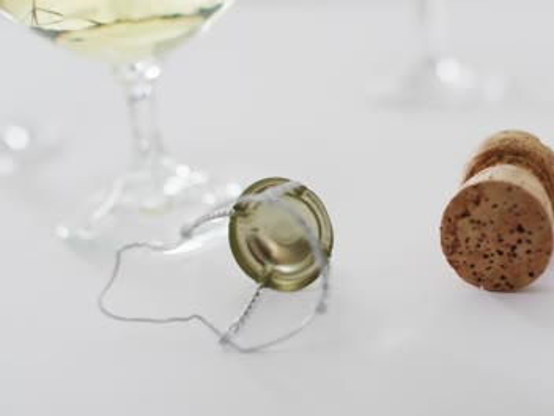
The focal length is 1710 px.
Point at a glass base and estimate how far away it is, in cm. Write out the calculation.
Pixel: (145, 208)
Endpoints: (60, 237), (240, 185)
Apparent span = sqrt((240 - 60)^2 + (237 - 185)^2) = 187 px
Real span: about 5.9 cm
Distance = focal length * real span / apparent span = 1710 * 5.9 / 187 = 54.0 cm
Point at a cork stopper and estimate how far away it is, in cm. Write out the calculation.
Pixel: (504, 213)
Endpoints: (482, 287), (529, 134)
Apparent span = sqrt((529 - 482)^2 + (287 - 134)^2) = 160 px
Real span: about 4.2 cm
Distance = focal length * real span / apparent span = 1710 * 4.2 / 160 = 44.9 cm
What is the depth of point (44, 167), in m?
0.579
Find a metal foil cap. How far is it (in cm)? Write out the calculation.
Pixel: (280, 235)
Endpoints: (266, 178), (295, 290)
Apparent span = sqrt((295 - 266)^2 + (290 - 178)^2) = 116 px
Real span: about 3.1 cm
Distance = focal length * real span / apparent span = 1710 * 3.1 / 116 = 45.7 cm
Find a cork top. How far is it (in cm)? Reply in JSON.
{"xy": [523, 158], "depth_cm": 46.7}
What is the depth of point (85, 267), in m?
0.497
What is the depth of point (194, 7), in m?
0.487
